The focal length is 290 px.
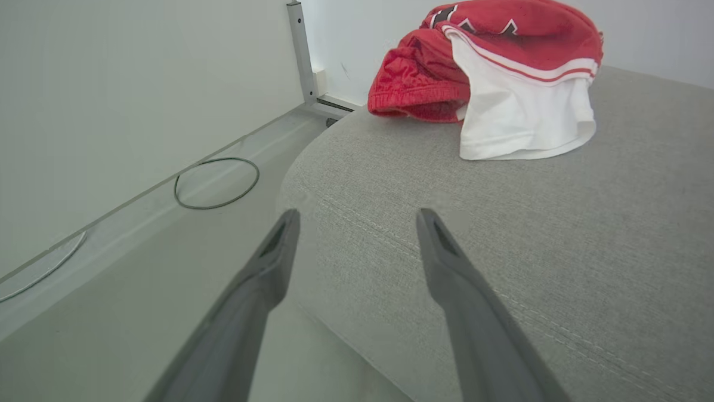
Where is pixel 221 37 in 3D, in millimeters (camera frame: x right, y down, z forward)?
(-330, -398, 693)

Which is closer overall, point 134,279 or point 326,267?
point 326,267

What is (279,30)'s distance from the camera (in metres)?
0.812

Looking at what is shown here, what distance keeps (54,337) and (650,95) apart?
1.001 meters

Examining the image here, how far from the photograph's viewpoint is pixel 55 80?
1.577ft

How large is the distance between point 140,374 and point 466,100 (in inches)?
24.47

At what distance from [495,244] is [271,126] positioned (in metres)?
0.870

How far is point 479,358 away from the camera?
0.061 m

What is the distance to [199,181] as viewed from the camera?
0.818 meters

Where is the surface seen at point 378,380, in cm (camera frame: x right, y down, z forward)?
(3.2, 26.3, 40.9)

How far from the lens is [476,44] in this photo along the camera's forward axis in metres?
0.283

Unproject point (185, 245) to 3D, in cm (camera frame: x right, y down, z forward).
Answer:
(-40.2, 10.4, 66.2)

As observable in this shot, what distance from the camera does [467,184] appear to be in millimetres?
254

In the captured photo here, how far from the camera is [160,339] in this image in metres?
0.486

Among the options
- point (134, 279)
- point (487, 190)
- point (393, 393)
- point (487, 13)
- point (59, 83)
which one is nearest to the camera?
point (487, 190)

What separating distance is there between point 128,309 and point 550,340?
683 mm

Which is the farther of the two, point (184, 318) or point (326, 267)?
point (184, 318)

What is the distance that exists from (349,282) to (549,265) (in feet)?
0.545

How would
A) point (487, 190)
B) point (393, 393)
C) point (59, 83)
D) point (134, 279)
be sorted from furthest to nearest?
1. point (134, 279)
2. point (59, 83)
3. point (393, 393)
4. point (487, 190)

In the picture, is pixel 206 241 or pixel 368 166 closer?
pixel 368 166

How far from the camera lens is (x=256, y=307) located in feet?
0.238

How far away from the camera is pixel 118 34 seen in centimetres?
53.3

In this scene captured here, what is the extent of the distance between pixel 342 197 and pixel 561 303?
0.195m
